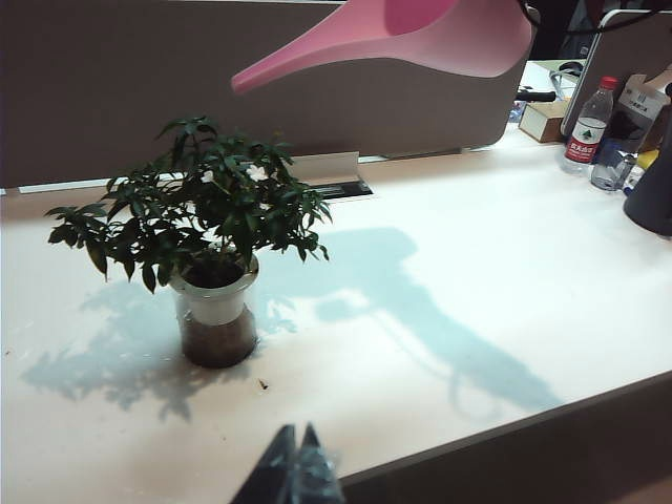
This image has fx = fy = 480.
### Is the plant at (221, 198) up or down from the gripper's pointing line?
down

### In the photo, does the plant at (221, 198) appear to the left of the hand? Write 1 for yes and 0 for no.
1

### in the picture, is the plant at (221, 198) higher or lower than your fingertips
higher

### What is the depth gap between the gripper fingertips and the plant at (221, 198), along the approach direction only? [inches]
14.8

